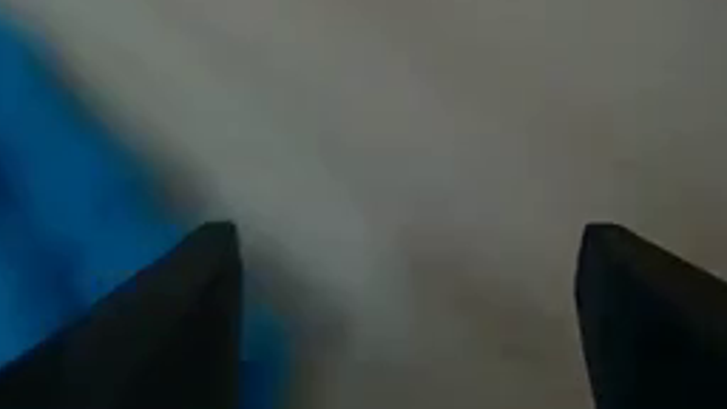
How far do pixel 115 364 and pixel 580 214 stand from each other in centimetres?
8.0

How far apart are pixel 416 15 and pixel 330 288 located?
0.044 meters

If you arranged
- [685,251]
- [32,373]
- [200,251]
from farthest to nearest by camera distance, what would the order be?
1. [685,251]
2. [200,251]
3. [32,373]

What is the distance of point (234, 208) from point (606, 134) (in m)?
0.059

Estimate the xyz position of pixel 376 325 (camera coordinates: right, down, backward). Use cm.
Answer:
(0.2, 1.8, -14.1)

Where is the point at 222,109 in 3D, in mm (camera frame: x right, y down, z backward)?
(-23, -16, -152)

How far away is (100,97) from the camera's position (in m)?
0.159

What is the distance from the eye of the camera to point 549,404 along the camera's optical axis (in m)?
0.133

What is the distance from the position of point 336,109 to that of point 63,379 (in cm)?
8.3

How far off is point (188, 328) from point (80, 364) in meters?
0.011

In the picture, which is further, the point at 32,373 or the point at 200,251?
the point at 200,251

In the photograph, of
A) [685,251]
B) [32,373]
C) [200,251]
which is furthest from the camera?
[685,251]

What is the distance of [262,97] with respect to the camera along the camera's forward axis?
150 mm

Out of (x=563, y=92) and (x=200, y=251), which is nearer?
(x=200, y=251)

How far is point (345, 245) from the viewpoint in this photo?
144mm

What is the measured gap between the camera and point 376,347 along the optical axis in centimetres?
14.1

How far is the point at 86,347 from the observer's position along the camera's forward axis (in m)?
0.075

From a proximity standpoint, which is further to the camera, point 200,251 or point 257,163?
point 257,163

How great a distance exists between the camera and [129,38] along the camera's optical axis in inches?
6.24

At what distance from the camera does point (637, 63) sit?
13.1 centimetres

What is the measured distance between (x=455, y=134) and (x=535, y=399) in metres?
0.039

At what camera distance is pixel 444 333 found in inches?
5.44

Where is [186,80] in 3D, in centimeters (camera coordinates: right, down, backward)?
(-3.0, -2.1, -15.4)
